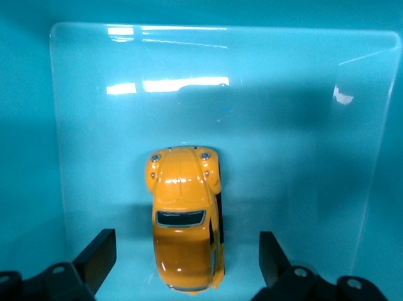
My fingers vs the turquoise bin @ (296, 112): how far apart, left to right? Right: 7.1 cm
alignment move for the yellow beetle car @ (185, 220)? Left: 0.0 cm, then up: 2.4 cm
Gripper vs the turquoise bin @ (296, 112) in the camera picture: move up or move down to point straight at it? Up
